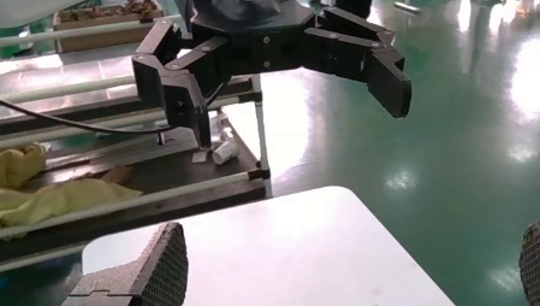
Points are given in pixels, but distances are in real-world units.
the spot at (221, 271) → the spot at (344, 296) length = 22.8 cm
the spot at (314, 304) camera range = 84.7 cm
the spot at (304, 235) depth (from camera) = 102.1 cm
